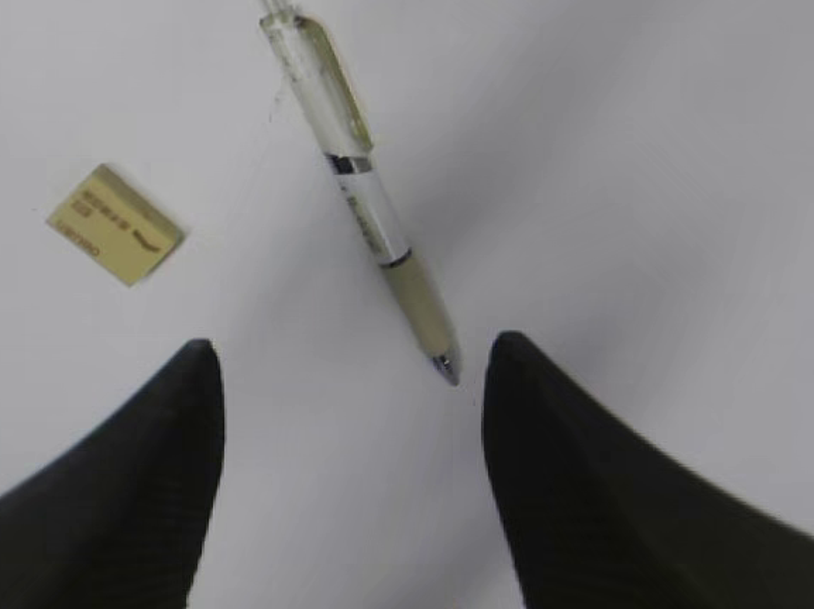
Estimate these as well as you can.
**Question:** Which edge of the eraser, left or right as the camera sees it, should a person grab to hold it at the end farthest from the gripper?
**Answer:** left

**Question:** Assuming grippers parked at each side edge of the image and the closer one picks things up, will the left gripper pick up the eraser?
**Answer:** yes

